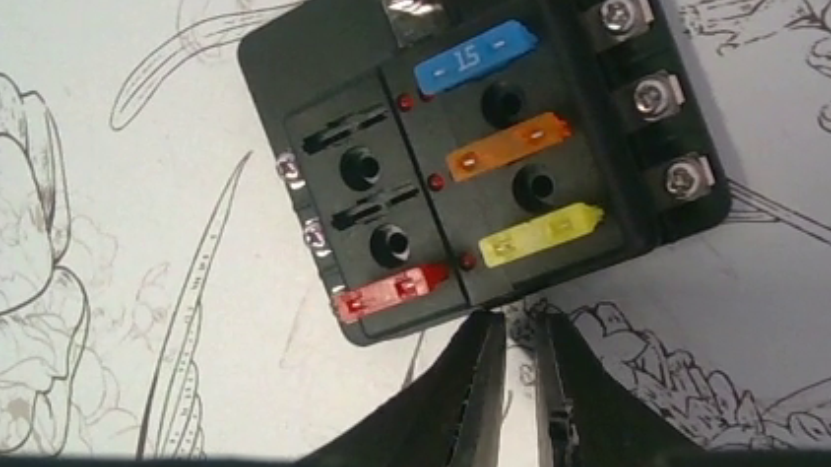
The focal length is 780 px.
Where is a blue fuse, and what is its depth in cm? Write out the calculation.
Position in the image: (505, 44)
Opposite edges: (421, 86), (530, 31)
Size in the image = sqrt((530 - 421)^2 + (86 - 31)^2) = 122 px
Real size: about 2.0 cm
Depth = focal length * real size / size in the image = 780 * 2.0 / 122 = 12.8 cm
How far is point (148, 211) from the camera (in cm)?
18.5
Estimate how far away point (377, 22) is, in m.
0.15
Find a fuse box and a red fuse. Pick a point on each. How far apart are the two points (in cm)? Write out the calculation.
Fuse box: at (481, 119), depth: about 13.0 cm
Red fuse: at (412, 282), depth: about 13.5 cm
Difference across the image: about 3.0 cm
Depth difference = 13.5 - 13.0 = 0.5 cm
Total distance = sqrt(difference across the image^2 + depth difference^2) = sqrt(3.0^2 + 0.5^2) = 3.0 cm
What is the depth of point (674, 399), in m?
0.15
